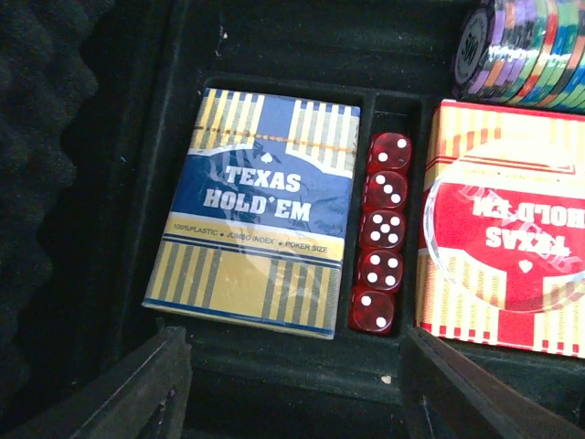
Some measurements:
the dice near 372,306 distance from viewpoint - 13.8 centimeters.
required jaw opening for the dice near 372,306 - 1.6 centimeters.
